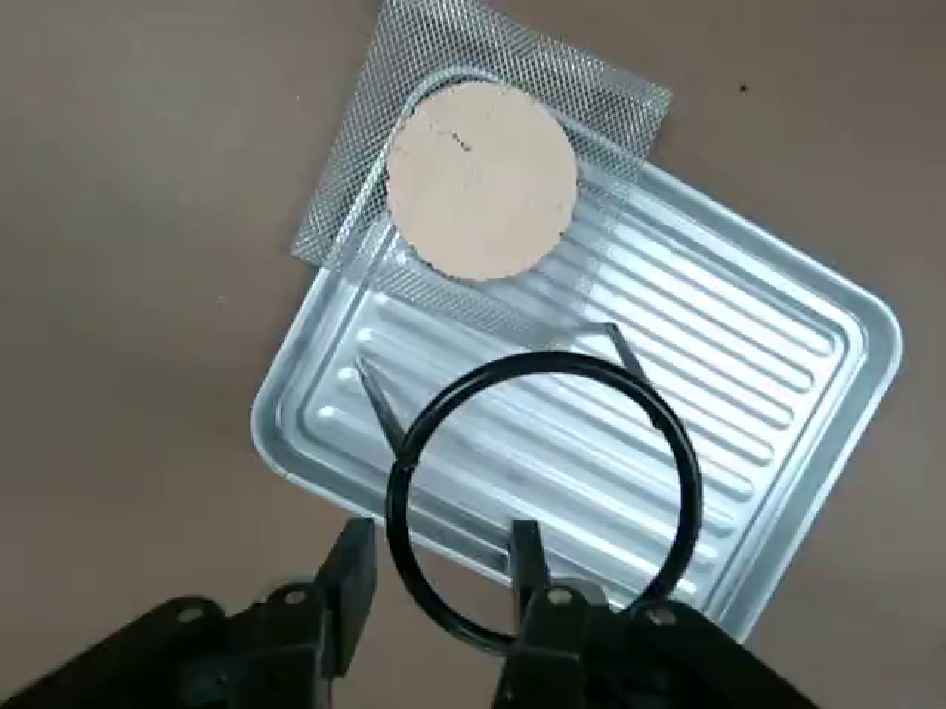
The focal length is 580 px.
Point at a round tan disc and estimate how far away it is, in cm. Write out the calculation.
Location: (481, 161)
Edges: (482, 83), (482, 279)
Size in pixels = 279 - 83 = 196 px
Real size ≈ 8.3 cm
Distance from the camera = focal length · real size / size in pixels = 580 · 8.3 / 196 = 24.6 cm
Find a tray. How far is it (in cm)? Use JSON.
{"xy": [770, 353], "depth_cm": 27.5}
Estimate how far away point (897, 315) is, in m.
0.280
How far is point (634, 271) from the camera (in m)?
0.266
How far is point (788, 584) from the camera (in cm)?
28.9
